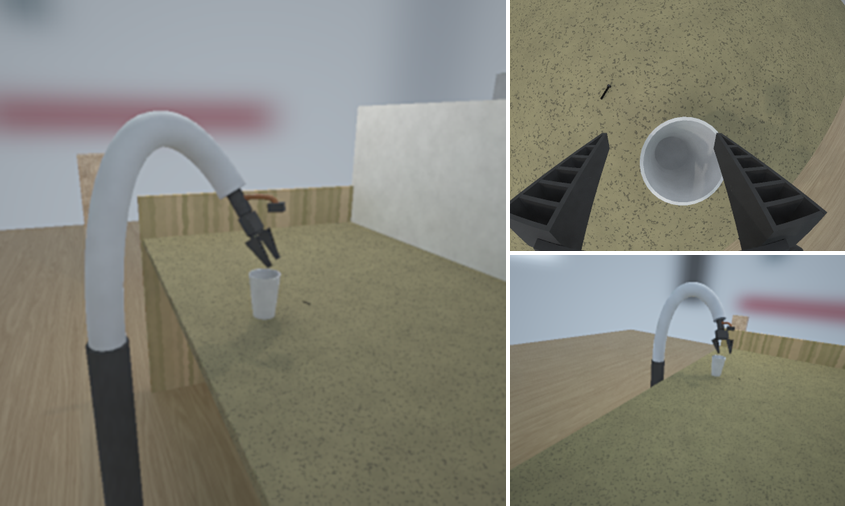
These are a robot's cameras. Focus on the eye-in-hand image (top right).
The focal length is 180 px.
measured depth of the bolt located at column 605, row 90: 25 centimeters.
sensor-to-cup located at column 681, row 161 distance: 26 centimeters.
the spot at column 758, row 43 or the spot at column 633, row 125 nearer camera: The spot at column 633, row 125.
distance camera to the spot at column 726, row 51: 29 centimeters.
the spot at column 802, row 19 z-depth: 34 centimeters.
measured depth of the spot at column 831, row 216: 119 centimeters.
the spot at column 721, row 114 depth estimate: 28 centimeters.
camera-to-spot at column 737, row 137 distance: 28 centimeters.
